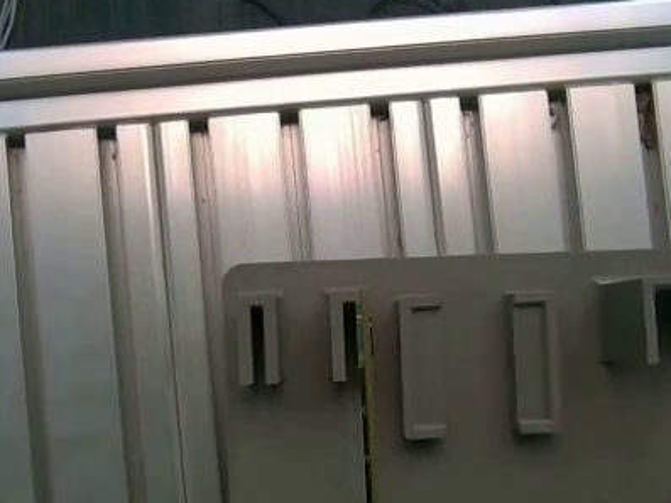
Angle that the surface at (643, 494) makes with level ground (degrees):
1°
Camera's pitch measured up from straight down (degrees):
7°
